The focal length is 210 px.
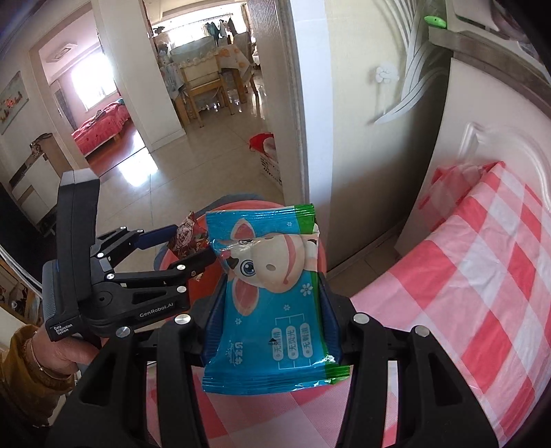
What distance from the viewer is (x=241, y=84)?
2.006 meters

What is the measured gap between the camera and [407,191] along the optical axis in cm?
62.8

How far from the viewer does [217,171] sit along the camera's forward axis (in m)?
1.347

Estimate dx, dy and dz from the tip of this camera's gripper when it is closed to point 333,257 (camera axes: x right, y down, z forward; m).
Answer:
(0.200, 0.073, 0.545)

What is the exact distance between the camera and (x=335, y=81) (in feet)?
0.846

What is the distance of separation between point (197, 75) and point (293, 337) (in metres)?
2.167

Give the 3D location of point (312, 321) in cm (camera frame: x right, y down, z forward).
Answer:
(2.0, 4.8, 9.6)

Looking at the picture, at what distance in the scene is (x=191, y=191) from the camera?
1.257m

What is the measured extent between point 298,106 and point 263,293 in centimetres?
23.6

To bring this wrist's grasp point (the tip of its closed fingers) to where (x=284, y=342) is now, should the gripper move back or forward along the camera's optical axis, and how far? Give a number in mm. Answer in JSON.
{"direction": "back", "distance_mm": 38}

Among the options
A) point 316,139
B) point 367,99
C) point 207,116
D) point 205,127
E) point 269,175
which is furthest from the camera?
point 207,116

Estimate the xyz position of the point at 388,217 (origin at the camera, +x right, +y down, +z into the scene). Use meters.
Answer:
(0.419, -0.025, 0.682)

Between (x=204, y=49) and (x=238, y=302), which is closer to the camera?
(x=238, y=302)

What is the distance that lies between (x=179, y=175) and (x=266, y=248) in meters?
1.497

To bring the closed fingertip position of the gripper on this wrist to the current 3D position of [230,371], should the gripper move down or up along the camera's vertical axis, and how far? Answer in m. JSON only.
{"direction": "down", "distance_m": 0.035}

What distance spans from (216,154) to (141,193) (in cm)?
65.9

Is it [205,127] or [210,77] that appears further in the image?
[205,127]

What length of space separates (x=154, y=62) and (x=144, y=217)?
1450mm

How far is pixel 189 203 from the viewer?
1.184 m

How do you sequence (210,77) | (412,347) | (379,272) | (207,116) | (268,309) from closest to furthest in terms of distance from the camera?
(412,347) → (268,309) → (379,272) → (210,77) → (207,116)

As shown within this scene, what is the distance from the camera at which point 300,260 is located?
117mm

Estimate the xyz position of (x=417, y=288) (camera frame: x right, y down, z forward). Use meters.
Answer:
(0.115, 0.050, 0.133)

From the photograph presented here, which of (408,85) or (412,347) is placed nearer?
(412,347)

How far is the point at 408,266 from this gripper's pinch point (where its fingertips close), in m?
0.113

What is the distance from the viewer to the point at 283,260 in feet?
0.383

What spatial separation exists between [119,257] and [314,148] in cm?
28.6

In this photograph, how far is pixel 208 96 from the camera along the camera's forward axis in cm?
187.2
